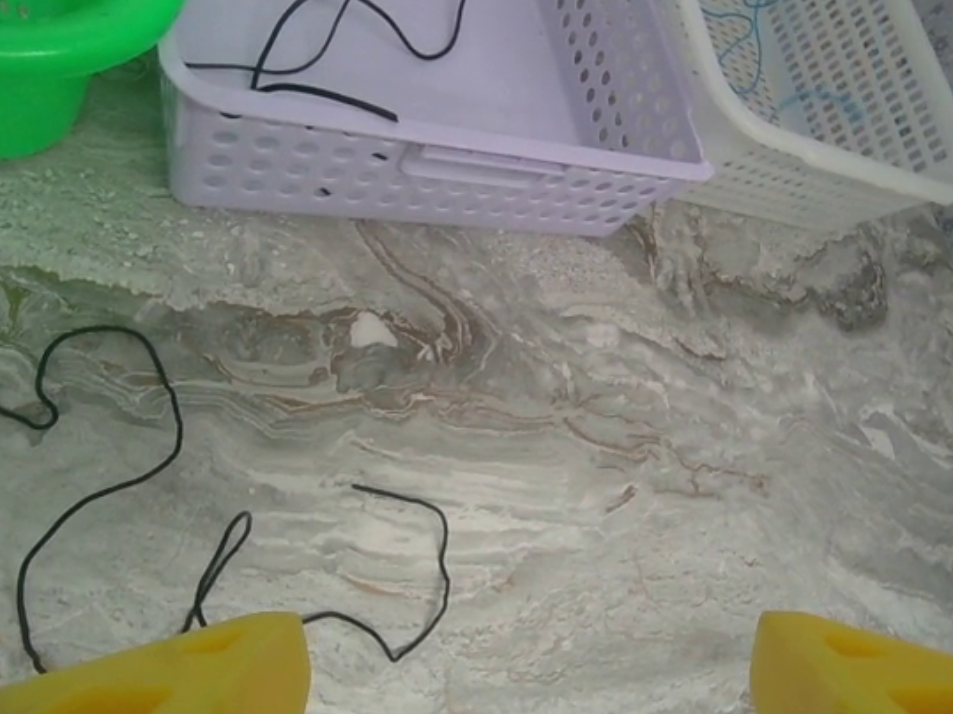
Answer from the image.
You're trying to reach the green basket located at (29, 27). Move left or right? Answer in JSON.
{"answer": "left"}
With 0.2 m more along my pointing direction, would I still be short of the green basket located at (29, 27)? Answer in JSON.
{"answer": false}
